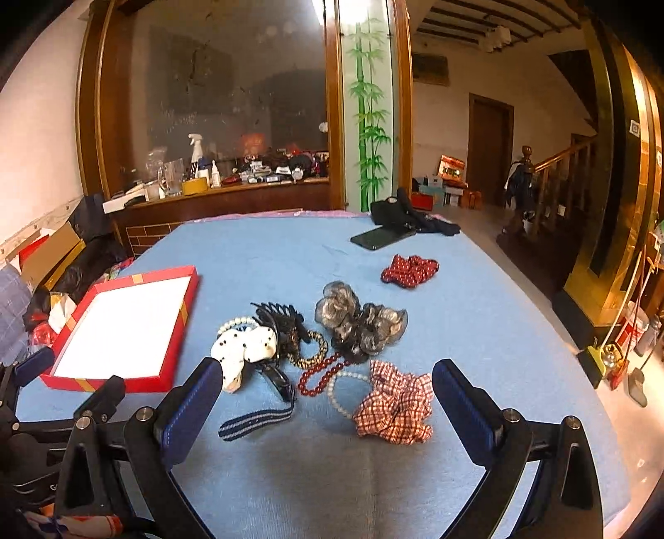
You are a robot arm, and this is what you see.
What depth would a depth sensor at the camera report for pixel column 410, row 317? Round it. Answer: 33 centimeters.
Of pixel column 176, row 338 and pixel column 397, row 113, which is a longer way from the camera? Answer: Pixel column 397, row 113.
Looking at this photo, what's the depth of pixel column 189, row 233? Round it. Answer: 77 centimeters.
